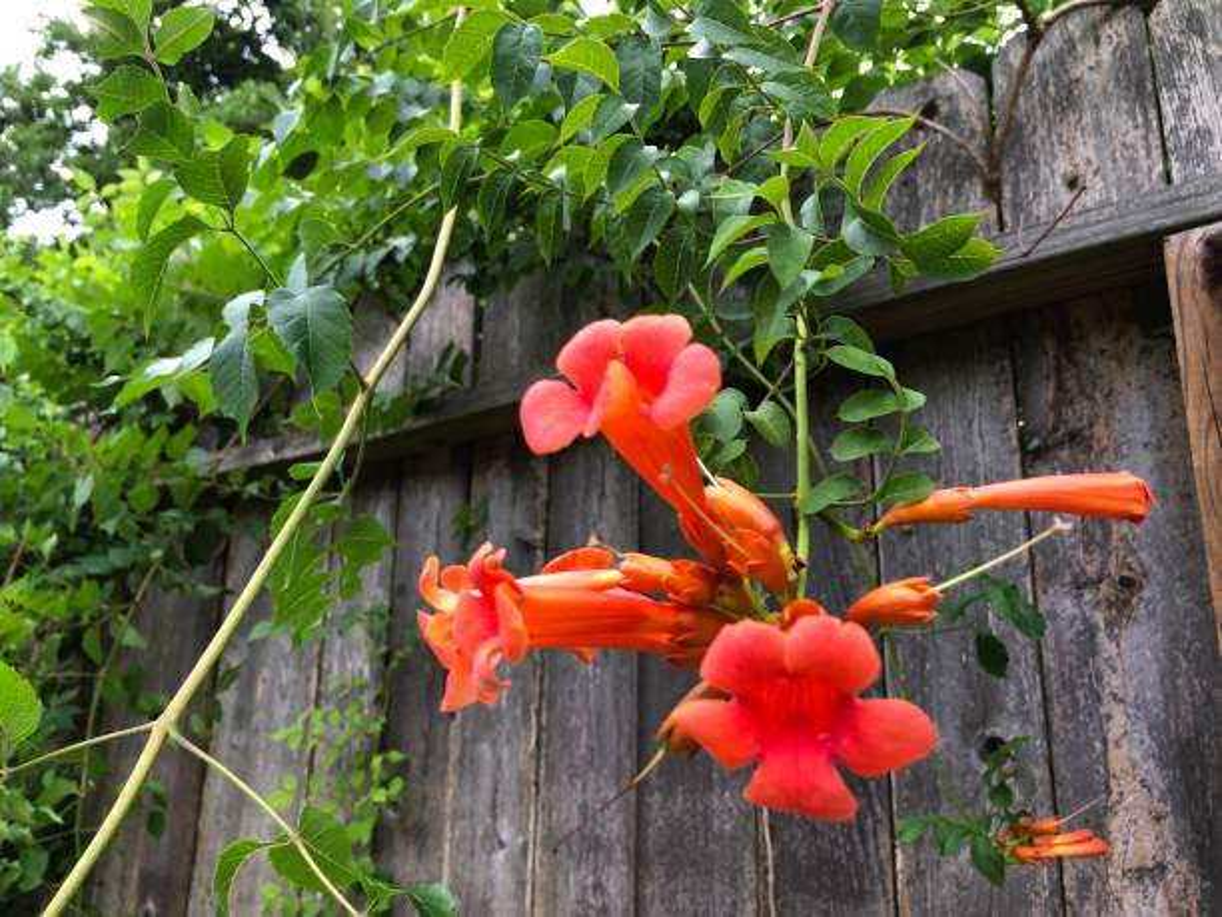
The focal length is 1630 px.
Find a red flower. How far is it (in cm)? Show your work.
Location: (546, 620)
Opposite edges: (418, 620), (725, 620)
Span in pixels = 725 - 418 = 307 px
Physical span ≈ 8.0 cm
Distance = focal length * physical span / span in pixels = 1630 * 8.0 / 307 = 42.5 cm
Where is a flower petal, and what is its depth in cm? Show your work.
Location: (801, 784)
Opposite edges: (757, 768), (855, 802)
Span in pixels = sqrt((855 - 757)^2 + (802 - 768)^2) = 104 px
Physical span ≈ 2.4 cm
Distance = focal length * physical span / span in pixels = 1630 * 2.4 / 104 = 37.6 cm
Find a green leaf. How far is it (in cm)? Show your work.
Location: (158, 262)
Opposite edges: (144, 326), (184, 216)
Span in pixels = sqrt((184 - 144)^2 + (326 - 216)^2) = 117 px
Physical span ≈ 4.3 cm
Distance = focal length * physical span / span in pixels = 1630 * 4.3 / 117 = 59.9 cm
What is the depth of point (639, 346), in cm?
41.2
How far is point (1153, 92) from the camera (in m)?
0.727
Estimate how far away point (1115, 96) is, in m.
0.740
